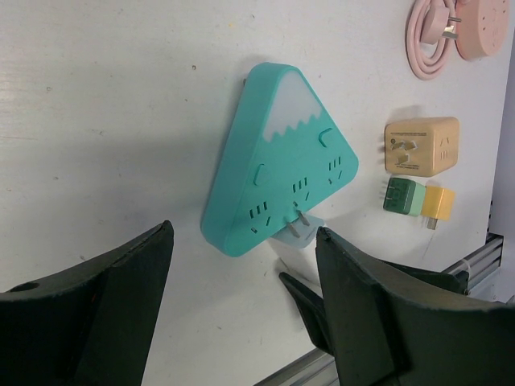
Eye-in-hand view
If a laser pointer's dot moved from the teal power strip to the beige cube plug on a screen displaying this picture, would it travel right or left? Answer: right
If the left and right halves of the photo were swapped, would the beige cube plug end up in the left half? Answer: yes
